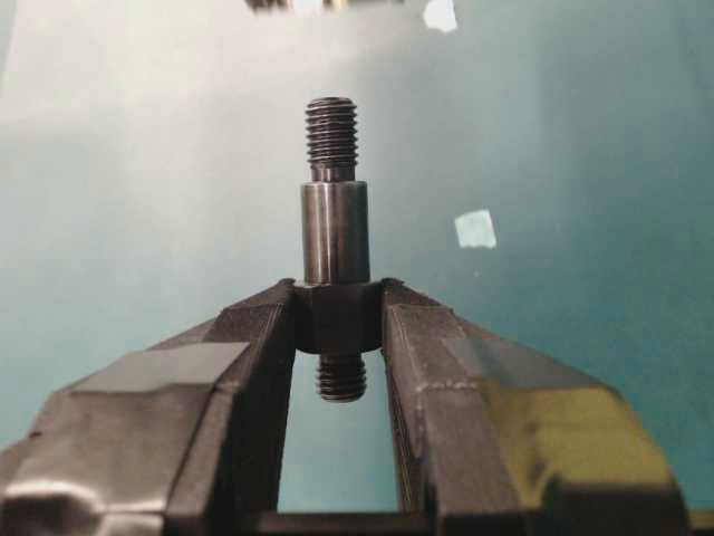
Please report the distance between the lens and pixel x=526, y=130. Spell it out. twenty-five centimetres
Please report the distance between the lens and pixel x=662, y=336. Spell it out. twenty-one centimetres
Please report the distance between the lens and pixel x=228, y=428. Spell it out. nine centimetres
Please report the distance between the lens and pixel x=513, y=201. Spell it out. twenty-four centimetres
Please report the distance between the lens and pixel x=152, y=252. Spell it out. twenty-six centimetres
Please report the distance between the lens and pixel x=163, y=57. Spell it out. twenty-nine centimetres
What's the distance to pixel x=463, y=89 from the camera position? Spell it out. twenty-six centimetres
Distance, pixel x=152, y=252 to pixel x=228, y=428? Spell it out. eighteen centimetres
